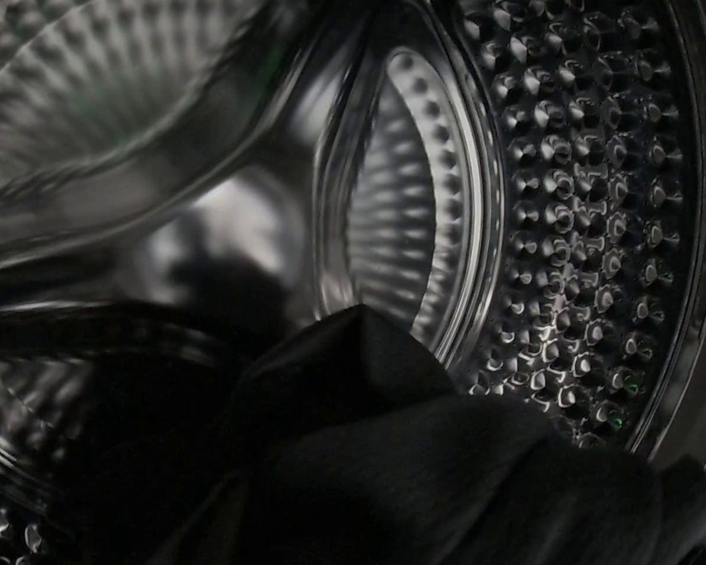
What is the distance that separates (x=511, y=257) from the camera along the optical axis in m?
0.285

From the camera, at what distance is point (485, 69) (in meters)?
0.219

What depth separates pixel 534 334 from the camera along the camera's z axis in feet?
0.845

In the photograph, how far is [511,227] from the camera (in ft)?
0.919

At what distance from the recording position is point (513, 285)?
11.11 inches

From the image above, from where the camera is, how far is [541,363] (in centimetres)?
24.6
